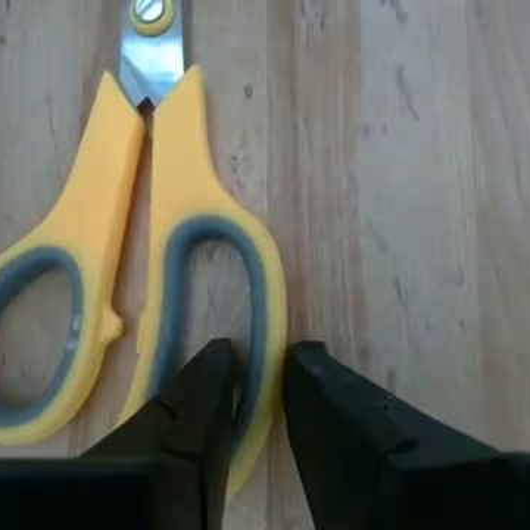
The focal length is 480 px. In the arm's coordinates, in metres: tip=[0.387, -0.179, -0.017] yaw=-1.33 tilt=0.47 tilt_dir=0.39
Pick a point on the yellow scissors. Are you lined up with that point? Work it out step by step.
Yellow scissors: pixel (71, 245)
Going straight down, the gripper lands at: (255, 355)
Offset right in the image: about -0.039 m
Offset up in the image: about 0.024 m
Image right, in the arm's axes = (cos(yaw), sin(yaw)) = (cos(-1.33), sin(-1.33)) = (0.238, -0.971)
Image up, in the arm's axes = (-sin(yaw), cos(yaw)) = (0.971, 0.238)
Move = offset right * image right + offset up * image up = -0.039 * (0.238, -0.971) + 0.024 * (0.971, 0.238) = (0.014, 0.044) m
Target = tip + move = (0.387, -0.179) + (0.014, 0.044) = (0.401, -0.135) m
Length of the move = sqrt(0.014^2 + 0.044^2) = 0.046 m
Lined up (within 0.02 m)? 0.046 >= 0.02, so no
